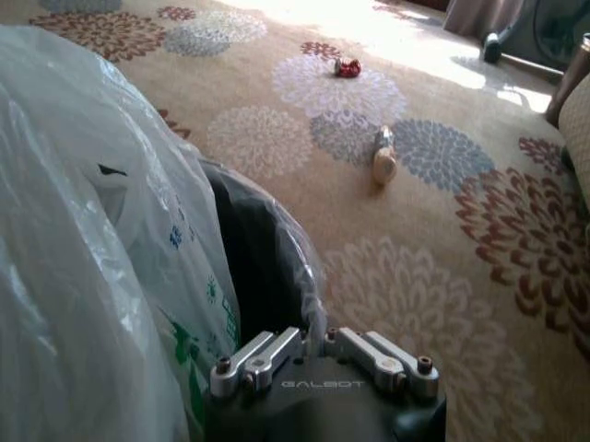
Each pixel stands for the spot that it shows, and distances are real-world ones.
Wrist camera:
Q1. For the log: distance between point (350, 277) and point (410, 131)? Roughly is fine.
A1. 63 cm

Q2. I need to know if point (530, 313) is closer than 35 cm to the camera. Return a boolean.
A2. false

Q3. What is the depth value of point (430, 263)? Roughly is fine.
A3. 68 cm

